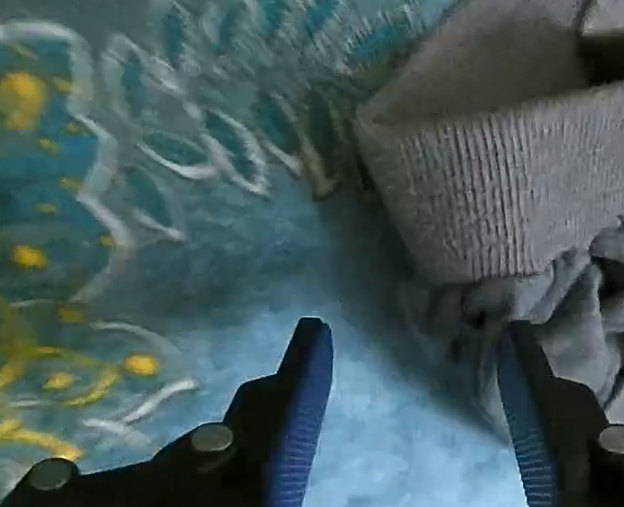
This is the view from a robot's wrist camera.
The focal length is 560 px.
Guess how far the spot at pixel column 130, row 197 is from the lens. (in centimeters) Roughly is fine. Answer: 13 centimeters
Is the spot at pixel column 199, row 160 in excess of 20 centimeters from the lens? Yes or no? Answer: no
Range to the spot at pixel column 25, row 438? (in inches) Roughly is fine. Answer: 6 inches
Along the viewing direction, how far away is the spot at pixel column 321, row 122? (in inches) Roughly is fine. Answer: 6 inches
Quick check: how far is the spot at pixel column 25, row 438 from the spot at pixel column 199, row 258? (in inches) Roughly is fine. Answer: 3 inches
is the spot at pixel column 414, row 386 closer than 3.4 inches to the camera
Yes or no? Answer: no
